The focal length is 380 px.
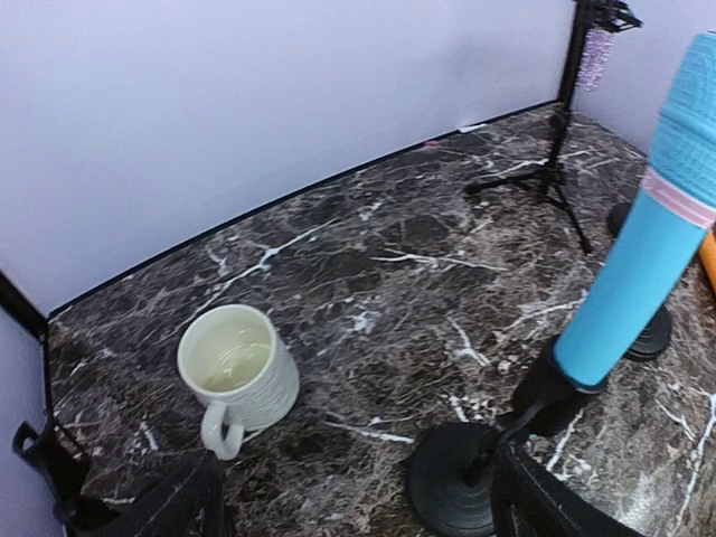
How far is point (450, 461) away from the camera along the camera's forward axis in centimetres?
29.7

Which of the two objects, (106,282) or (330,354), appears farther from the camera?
(106,282)

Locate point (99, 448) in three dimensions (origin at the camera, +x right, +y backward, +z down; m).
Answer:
(-0.277, -0.331, 0.198)

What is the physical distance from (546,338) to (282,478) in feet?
1.02

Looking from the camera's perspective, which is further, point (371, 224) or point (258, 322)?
point (371, 224)

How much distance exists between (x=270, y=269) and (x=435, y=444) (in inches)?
11.41

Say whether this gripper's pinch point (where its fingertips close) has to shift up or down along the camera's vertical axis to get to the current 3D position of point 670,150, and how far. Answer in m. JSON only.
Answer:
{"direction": "up", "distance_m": 0.097}

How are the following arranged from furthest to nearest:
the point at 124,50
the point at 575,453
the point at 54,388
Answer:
1. the point at 54,388
2. the point at 124,50
3. the point at 575,453

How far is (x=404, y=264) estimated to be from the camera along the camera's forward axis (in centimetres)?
46.8

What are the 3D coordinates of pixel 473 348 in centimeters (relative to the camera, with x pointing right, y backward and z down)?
(13.2, -38.5, 8.3)

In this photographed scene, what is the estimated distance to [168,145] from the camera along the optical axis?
1.461 feet

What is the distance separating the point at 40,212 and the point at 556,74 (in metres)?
1.03

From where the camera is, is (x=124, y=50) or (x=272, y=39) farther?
(x=272, y=39)

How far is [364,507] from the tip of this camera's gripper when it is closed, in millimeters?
252

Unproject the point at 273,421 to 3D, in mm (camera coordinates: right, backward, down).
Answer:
(-71, -341, 144)

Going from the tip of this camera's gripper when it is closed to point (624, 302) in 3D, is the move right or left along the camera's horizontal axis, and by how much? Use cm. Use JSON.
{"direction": "right", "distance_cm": 11.6}

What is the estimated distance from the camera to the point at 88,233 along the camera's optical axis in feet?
1.49

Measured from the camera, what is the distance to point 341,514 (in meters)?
0.29

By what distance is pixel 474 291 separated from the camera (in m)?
0.43

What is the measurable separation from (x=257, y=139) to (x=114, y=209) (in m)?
0.23

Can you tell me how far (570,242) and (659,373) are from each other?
0.22 metres

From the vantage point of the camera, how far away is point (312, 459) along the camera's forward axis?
1.066 feet

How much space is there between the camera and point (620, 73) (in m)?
0.63

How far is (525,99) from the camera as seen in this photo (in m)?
0.73

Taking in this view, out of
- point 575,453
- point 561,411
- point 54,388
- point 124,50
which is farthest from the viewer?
point 54,388

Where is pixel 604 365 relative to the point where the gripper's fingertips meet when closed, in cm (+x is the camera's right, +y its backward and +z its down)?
(12.1, -6.0, -0.8)

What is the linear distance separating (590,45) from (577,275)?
1.000 ft
